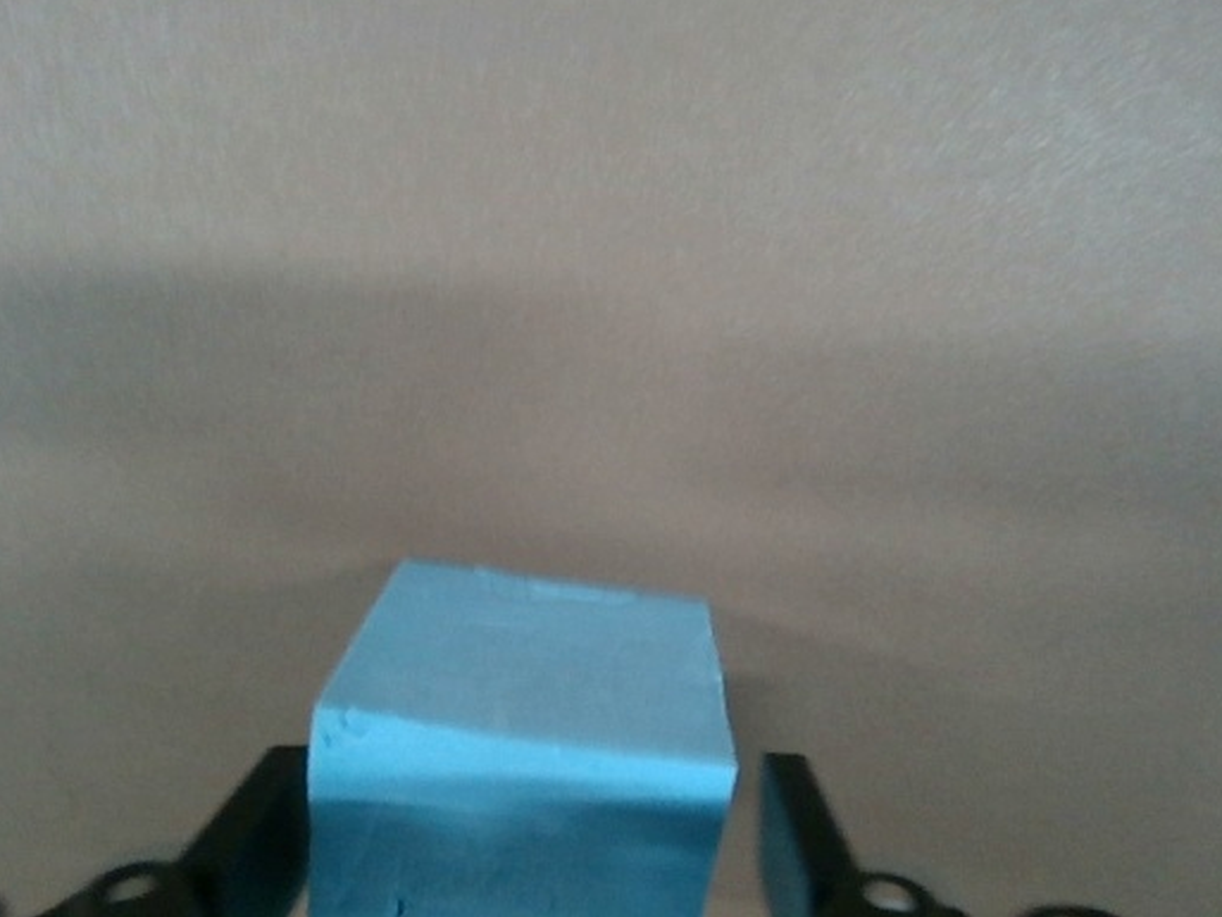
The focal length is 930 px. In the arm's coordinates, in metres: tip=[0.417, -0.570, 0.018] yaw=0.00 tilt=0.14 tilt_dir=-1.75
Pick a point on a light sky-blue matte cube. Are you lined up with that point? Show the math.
Light sky-blue matte cube: at (518, 832)
Going straight down, the gripper lands at: (537, 821)
Offset right in the picture ≈ 0.001 m
Offset up in the picture ≈ 0.021 m
Picture right, in the arm's axes = (cos(yaw), sin(yaw)) = (cos(0.00), sin(0.00)) = (1.000, 0.000)
Picture up, in the arm's axes = (-sin(yaw), cos(yaw)) = (0.000, 1.000)
Move = offset right · picture right + offset up · picture up = 0.001 · (1.000, 0.000) + 0.021 · (0.000, 1.000) = (0.001, 0.021) m
New position = tip + move = (0.417, -0.570) + (0.001, 0.021) = (0.418, -0.549) m
Distance to move = √(0.001² + 0.021²) = 0.021 m
Lined up (within 0.02 m)? 0.021 ≥ 0.02, so no
